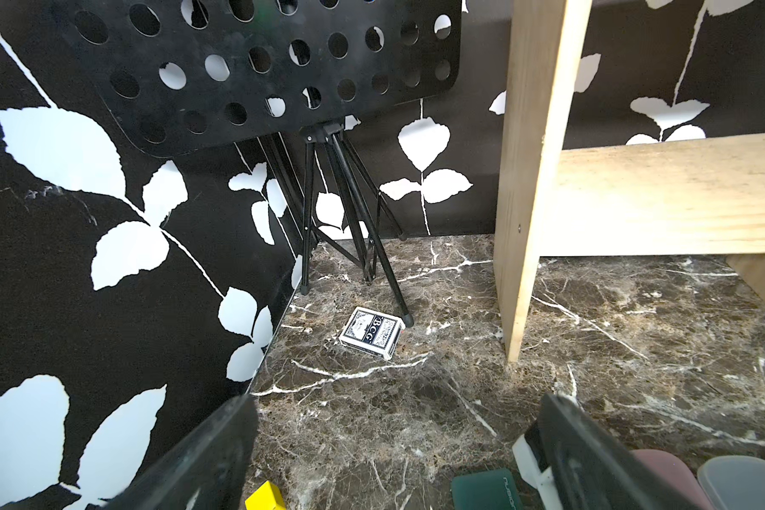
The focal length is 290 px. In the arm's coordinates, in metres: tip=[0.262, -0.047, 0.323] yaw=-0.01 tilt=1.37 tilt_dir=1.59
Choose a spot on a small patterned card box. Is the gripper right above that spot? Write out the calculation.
Small patterned card box: pixel (372, 332)
Spot straight below the gripper: below the picture
Offset right in the picture ≈ -0.080 m
Offset up in the picture ≈ 0.246 m
Picture right, in the arm's axes = (cos(yaw), sin(yaw)) = (cos(-0.01), sin(-0.01)) = (1.000, -0.010)
Picture up, in the arm's axes = (-sin(yaw), cos(yaw)) = (0.010, 1.000)
Move = offset right × picture right + offset up × picture up = -0.080 × (1.000, -0.010) + 0.246 × (0.010, 1.000) = (-0.078, 0.247) m
New position = tip + move = (0.262, -0.047) + (-0.078, 0.247) = (0.184, 0.200) m
Distance to move = √((-0.078)² + 0.247²) = 0.259 m
Lined up (within 0.02 m)? 0.259 ≥ 0.02, so no
